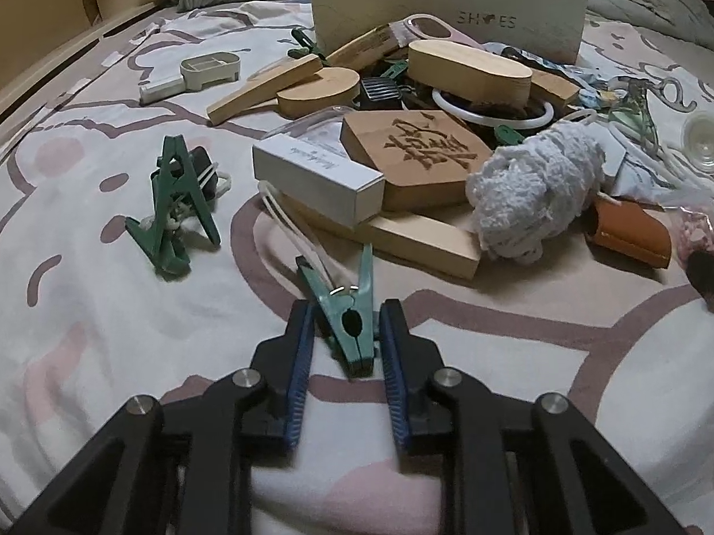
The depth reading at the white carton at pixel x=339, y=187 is 0.137 metres.
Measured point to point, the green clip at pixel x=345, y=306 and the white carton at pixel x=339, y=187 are 0.046 metres apart.
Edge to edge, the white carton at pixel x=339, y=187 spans 0.026 metres.
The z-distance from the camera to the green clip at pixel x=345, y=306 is 0.118 metres.
